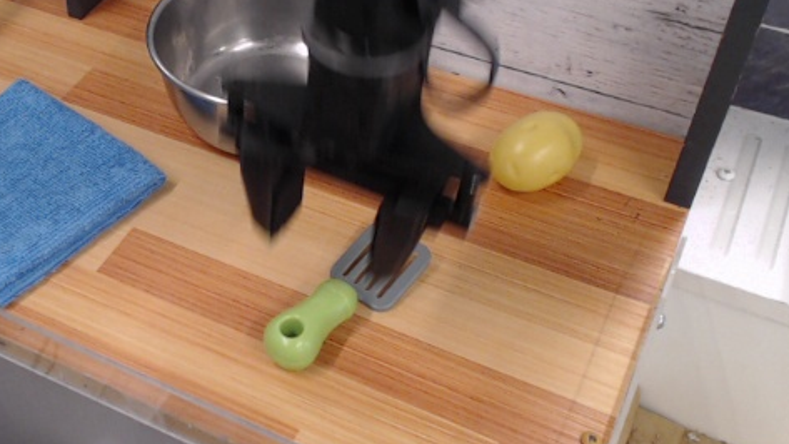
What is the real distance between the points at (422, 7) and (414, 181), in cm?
8.3
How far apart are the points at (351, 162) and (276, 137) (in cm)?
3.0
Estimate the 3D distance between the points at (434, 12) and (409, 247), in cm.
9.5
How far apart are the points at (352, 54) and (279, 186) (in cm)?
8.9
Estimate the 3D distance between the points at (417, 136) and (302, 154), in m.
0.04
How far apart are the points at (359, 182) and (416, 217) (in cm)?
2.8
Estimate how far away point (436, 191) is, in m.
0.36
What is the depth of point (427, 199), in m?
0.36
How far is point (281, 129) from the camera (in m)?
0.38
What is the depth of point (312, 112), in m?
0.35
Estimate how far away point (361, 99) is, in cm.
33.7
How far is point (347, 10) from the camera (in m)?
0.32
